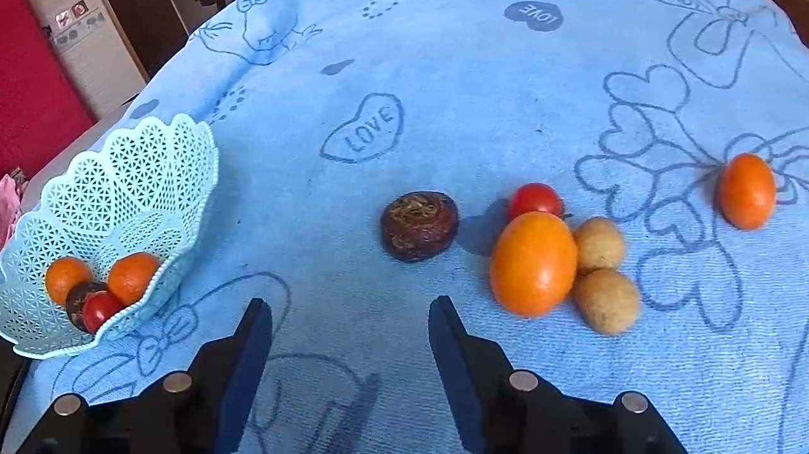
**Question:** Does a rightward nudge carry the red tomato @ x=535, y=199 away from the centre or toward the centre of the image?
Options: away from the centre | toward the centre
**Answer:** away from the centre

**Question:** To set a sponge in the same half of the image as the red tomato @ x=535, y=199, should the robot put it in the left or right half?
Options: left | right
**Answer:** right

